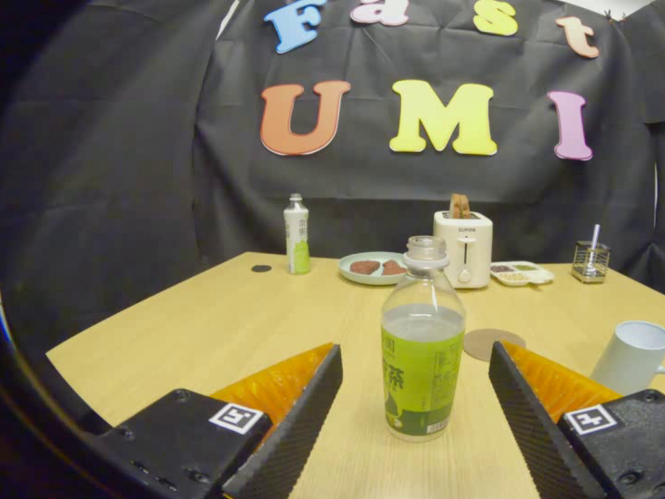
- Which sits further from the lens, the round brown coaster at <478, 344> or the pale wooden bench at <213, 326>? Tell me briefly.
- The pale wooden bench is the farther one.
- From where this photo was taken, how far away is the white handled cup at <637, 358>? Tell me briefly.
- Around 13.6 centimeters.
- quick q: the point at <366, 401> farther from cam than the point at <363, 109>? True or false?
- False.
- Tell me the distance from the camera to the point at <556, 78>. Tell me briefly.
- Estimated at 64.3 centimeters.
